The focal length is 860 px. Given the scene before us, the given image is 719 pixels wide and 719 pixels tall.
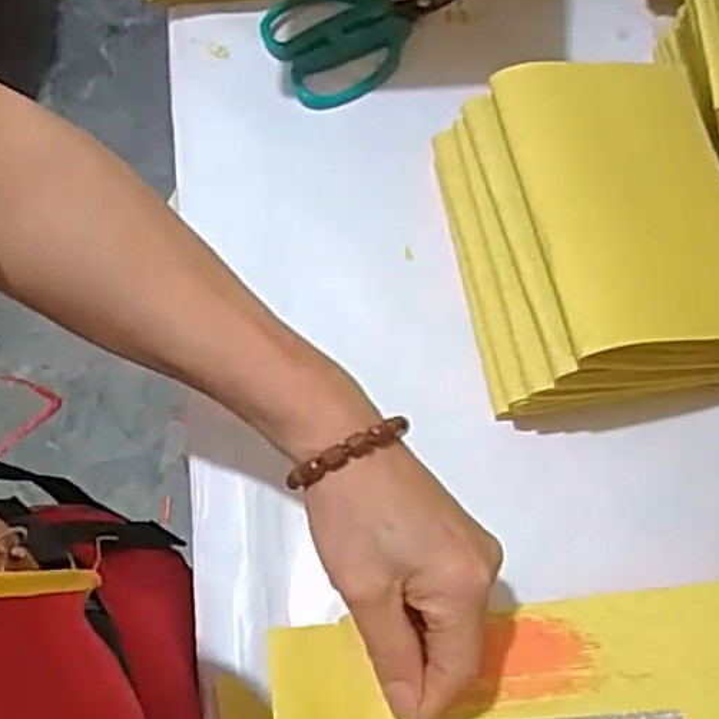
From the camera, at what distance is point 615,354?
1.287 feet

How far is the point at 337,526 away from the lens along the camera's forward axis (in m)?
0.310

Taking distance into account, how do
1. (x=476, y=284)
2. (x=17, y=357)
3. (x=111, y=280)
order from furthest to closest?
(x=17, y=357), (x=476, y=284), (x=111, y=280)

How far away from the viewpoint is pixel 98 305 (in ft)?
1.023

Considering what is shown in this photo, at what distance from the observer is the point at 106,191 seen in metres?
0.308

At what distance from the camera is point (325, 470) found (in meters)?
0.313

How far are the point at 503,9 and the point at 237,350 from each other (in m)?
0.360

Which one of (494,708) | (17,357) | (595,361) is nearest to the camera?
(494,708)

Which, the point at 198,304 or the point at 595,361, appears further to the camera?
the point at 595,361

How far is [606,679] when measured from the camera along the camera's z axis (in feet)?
1.179

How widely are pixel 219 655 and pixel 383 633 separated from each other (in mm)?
122

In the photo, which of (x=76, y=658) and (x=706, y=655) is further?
(x=706, y=655)

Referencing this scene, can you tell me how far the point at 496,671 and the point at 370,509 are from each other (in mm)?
109

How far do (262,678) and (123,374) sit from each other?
1.114 meters

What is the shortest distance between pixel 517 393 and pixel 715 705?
0.160 m

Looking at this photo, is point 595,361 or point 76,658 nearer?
point 76,658

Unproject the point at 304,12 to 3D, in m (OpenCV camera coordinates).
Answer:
(-0.036, -0.220, 0.562)

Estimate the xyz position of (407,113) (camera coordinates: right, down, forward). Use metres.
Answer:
(0.028, -0.147, 0.530)

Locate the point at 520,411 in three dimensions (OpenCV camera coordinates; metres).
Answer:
(0.082, 0.027, 0.443)

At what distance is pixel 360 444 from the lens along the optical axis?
313 mm

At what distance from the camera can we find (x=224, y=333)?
0.315 m

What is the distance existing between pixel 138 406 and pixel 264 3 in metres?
0.953

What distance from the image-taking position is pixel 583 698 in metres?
0.357
